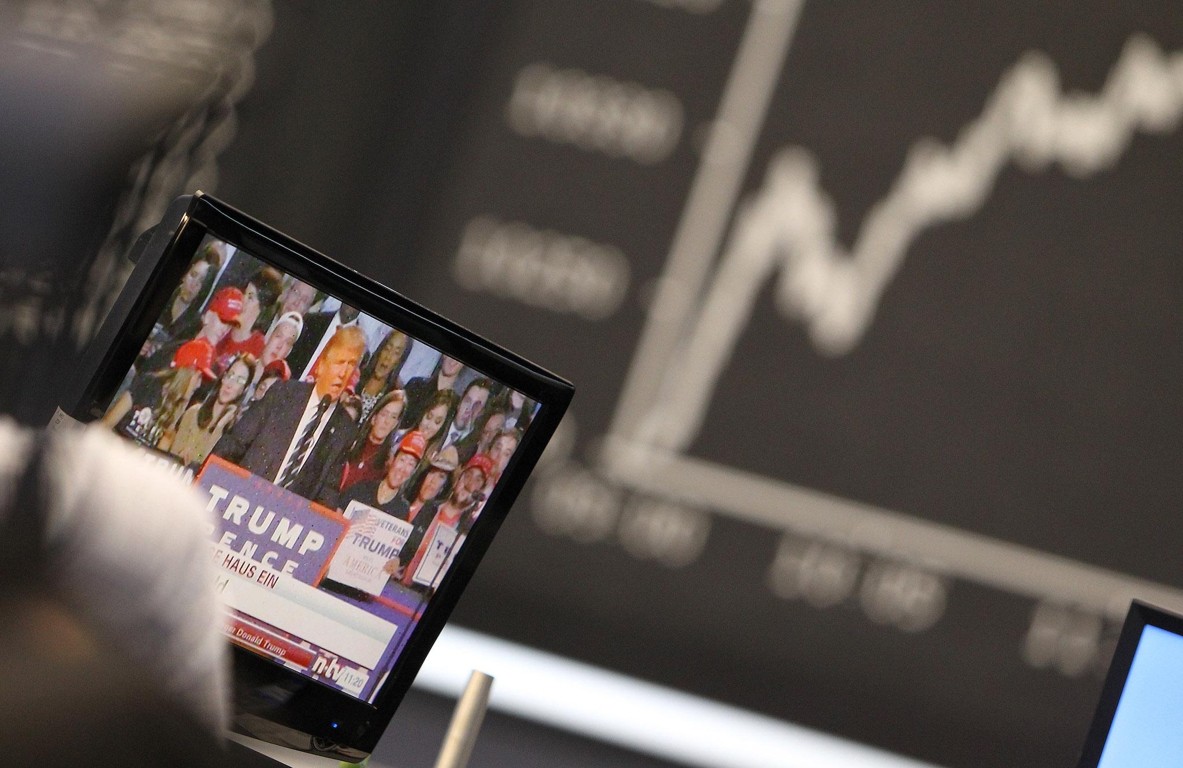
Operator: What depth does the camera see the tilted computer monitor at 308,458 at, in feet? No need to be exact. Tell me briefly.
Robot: Somewhere near 5 ft.
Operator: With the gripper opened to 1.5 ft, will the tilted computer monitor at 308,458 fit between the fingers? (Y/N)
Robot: Y
